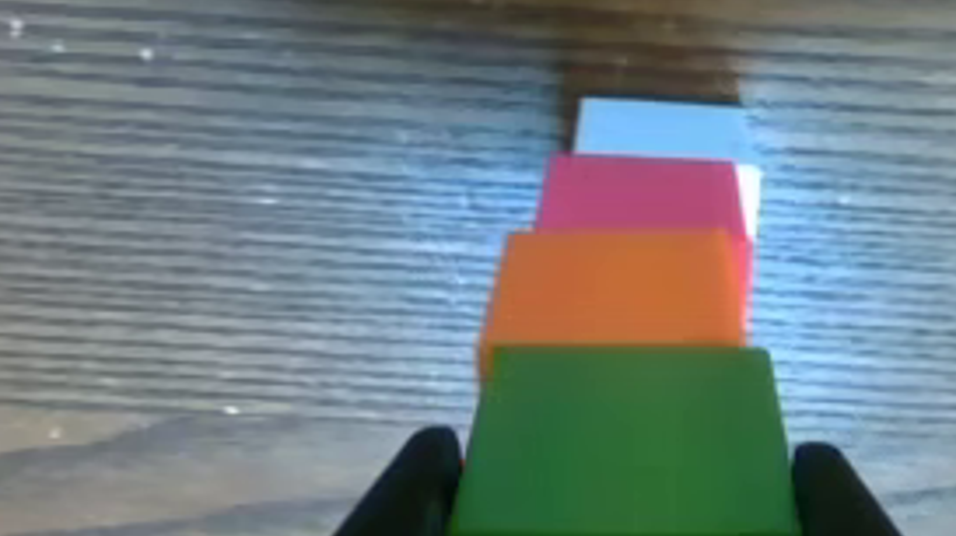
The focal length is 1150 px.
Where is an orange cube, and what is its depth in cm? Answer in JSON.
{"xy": [600, 289], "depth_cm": 11.6}
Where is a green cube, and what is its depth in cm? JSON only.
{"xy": [621, 534], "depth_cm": 8.0}
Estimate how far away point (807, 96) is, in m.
0.182
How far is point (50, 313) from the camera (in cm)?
19.6
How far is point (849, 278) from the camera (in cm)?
19.2
